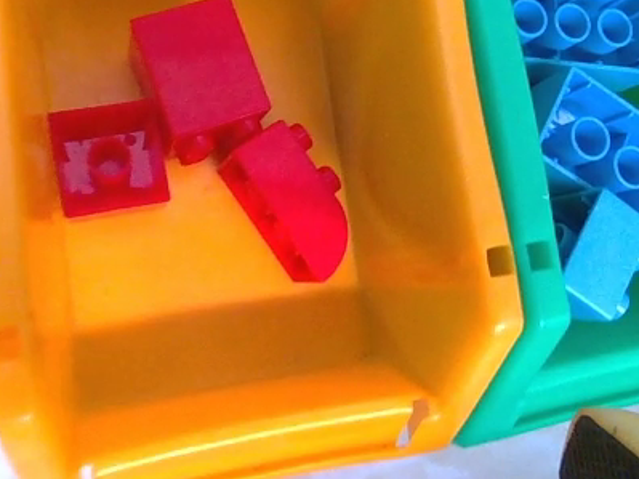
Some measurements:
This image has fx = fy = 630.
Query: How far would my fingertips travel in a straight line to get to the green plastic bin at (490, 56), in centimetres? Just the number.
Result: 11.1
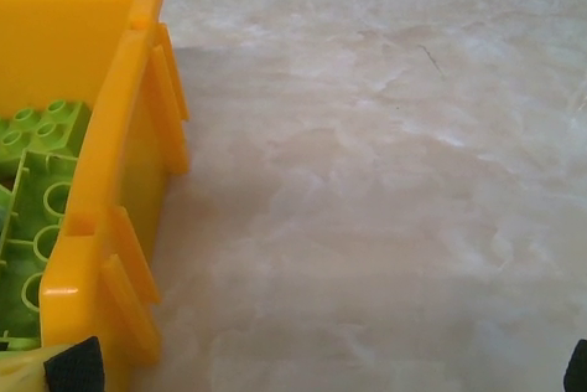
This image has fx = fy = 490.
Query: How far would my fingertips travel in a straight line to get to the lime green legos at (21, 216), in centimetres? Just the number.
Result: 13.6
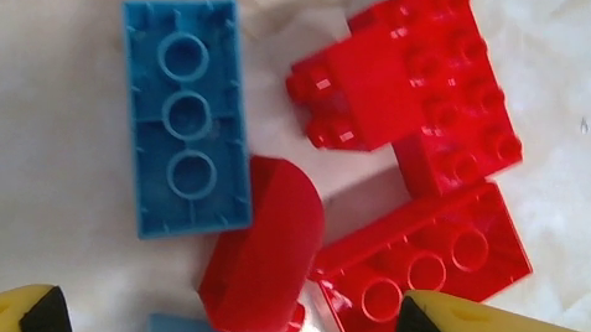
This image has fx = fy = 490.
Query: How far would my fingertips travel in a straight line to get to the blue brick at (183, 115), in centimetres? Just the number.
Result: 5.8
